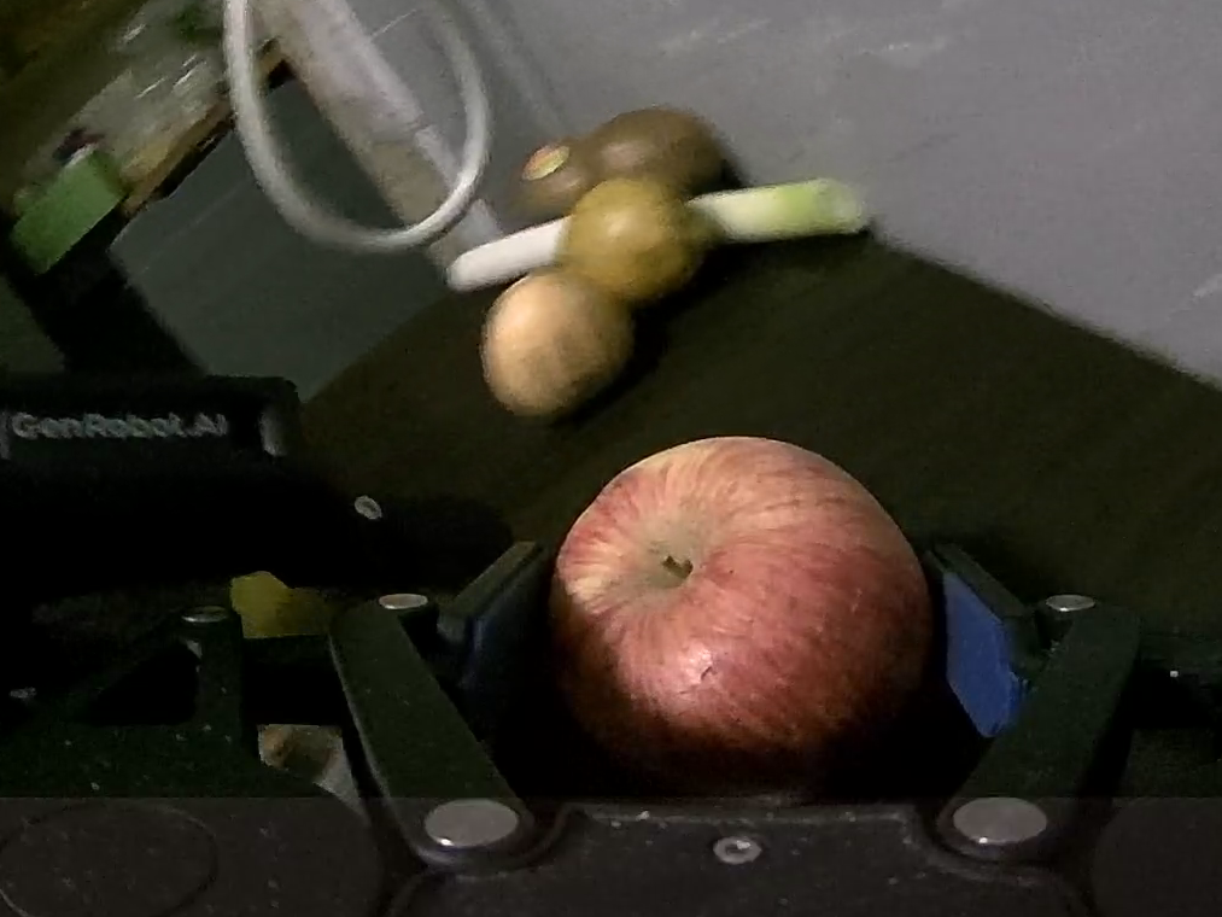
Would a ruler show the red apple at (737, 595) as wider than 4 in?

no

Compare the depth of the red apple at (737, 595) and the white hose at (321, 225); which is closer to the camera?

the red apple

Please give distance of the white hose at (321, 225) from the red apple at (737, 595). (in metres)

0.569 m

